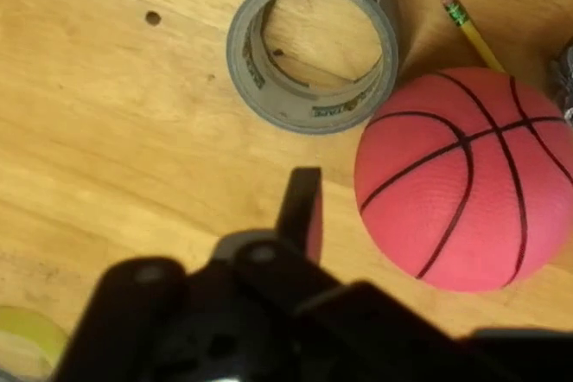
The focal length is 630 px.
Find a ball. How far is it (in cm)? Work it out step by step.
Location: (471, 185)
Opposite edges: (365, 127), (570, 232)
Apparent size = sqrt((570 - 365)^2 + (232 - 127)^2) = 230 px
Real size ≈ 11.2 cm
Distance = focal length * real size / apparent size = 630 * 11.2 / 230 = 30.7 cm
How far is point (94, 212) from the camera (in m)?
0.449
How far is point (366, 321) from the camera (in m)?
0.090
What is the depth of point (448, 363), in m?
0.081
